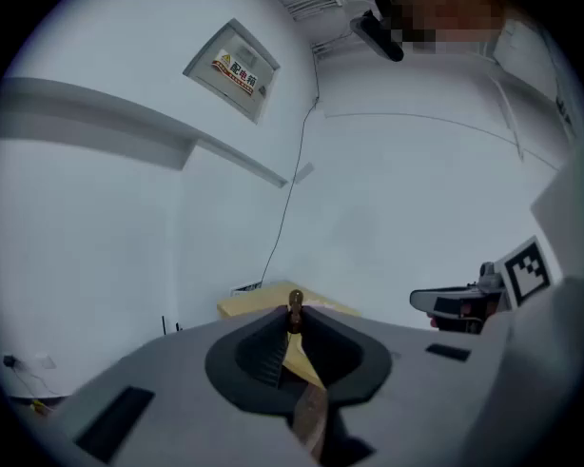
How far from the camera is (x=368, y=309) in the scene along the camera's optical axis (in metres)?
0.789

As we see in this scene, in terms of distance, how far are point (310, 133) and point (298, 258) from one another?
979 millimetres

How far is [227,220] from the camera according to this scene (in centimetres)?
73.5

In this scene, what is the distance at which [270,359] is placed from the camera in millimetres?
69

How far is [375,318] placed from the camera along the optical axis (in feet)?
2.493

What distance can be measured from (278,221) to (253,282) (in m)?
0.504

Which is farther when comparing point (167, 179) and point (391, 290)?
point (391, 290)

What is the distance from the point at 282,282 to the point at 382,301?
2.303ft

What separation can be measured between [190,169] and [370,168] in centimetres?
102.6

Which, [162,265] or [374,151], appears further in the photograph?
[374,151]

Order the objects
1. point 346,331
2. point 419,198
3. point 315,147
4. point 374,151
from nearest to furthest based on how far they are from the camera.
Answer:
point 346,331 < point 419,198 < point 374,151 < point 315,147

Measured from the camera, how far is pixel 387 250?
76.9 cm

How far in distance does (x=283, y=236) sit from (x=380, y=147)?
38.32 inches

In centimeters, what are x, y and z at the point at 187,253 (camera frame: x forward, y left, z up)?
(57.6, 48.1, -9.2)

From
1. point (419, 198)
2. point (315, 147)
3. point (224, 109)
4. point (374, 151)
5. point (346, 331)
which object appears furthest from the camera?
point (315, 147)

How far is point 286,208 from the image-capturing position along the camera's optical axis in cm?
115.2

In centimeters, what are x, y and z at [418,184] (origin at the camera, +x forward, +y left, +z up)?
(68.4, -77.5, 29.9)

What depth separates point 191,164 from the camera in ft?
1.652

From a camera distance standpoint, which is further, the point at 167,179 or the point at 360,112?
the point at 360,112

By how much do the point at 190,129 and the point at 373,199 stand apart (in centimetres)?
102.7

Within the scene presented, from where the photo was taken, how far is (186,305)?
1.957 ft

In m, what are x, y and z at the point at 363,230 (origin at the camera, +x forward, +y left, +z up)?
(0.853, -0.455, 0.019)

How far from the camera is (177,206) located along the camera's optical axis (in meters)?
0.505
